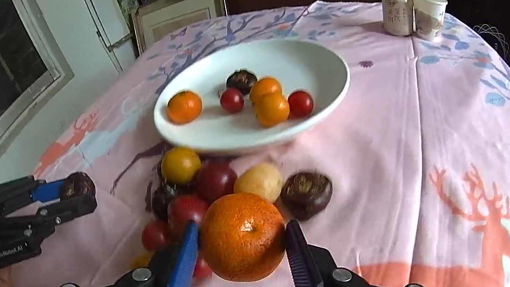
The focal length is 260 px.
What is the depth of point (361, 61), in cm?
34.7
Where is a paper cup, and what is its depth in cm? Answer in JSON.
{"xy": [429, 6], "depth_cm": 30.0}
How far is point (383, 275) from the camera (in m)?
0.148
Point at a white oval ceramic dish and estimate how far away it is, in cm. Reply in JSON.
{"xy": [307, 66], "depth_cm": 34.5}
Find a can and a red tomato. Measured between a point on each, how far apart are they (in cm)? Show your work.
Can: pixel (397, 2), depth ≈ 34.0 cm
Red tomato: pixel (231, 98), depth ≈ 30.2 cm
Gap in the image plane ≈ 36.7 cm
Depth gap = 34.0 - 30.2 = 3.8 cm
Straight-line distance = sqrt(gap in the image plane^2 + depth gap^2) = sqrt(36.7^2 + 3.8^2) = 36.9 cm
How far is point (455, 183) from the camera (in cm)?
17.3
